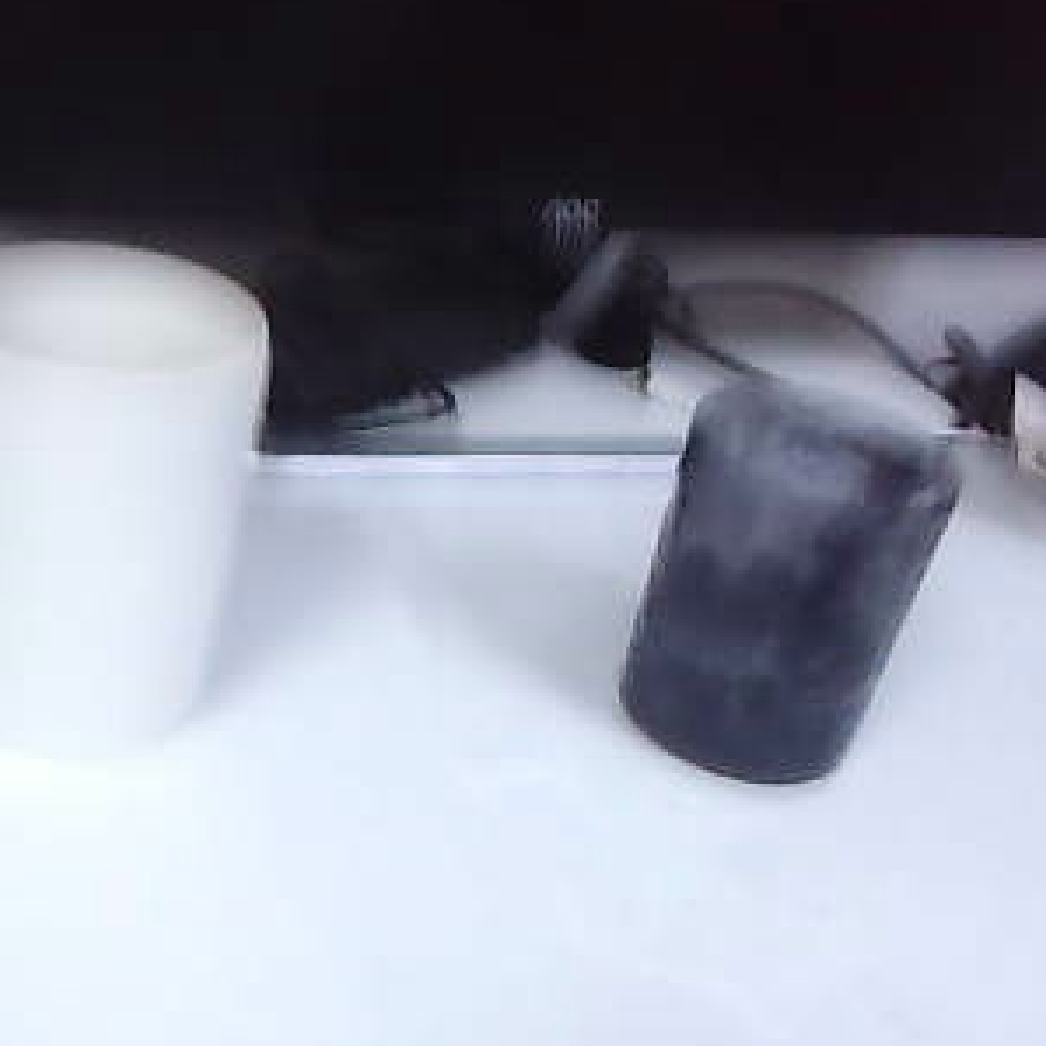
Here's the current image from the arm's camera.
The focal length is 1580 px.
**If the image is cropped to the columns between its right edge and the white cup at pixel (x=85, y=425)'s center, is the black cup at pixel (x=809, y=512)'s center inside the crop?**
yes

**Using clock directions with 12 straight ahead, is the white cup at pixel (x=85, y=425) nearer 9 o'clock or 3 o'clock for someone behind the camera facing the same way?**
9 o'clock

